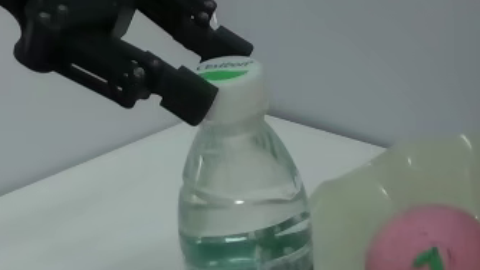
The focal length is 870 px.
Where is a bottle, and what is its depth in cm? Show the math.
Position in the image: (245, 217)
Endpoints: (182, 248), (311, 237)
Apparent span = sqrt((311 - 182)^2 + (248 - 237)^2) = 129 px
True span: about 5.8 cm
Distance = focal length * true span / apparent span = 870 * 5.8 / 129 = 39.1 cm
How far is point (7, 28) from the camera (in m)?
0.836
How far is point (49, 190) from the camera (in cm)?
84.6
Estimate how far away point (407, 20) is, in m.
0.641
